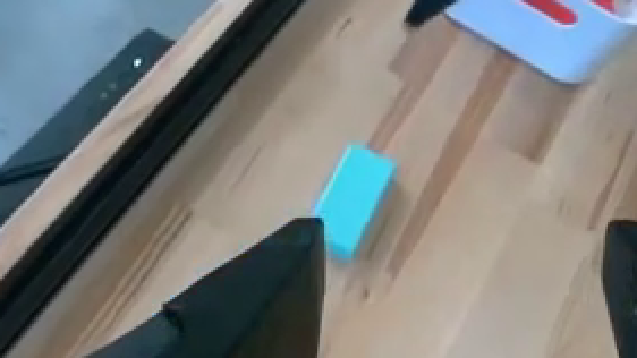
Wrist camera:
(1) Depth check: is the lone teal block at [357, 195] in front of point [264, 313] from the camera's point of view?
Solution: No
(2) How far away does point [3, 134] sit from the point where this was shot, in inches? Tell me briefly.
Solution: Measured from the camera, point [3, 134] is 53.7 inches away.
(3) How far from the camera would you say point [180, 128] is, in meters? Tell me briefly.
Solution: Along the camera's viewing axis, point [180, 128] is 0.419 meters out.
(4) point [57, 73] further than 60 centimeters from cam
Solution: Yes
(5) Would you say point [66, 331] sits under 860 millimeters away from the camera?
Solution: Yes
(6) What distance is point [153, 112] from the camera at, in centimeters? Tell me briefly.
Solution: Point [153, 112] has a depth from the camera of 41.6 centimeters.
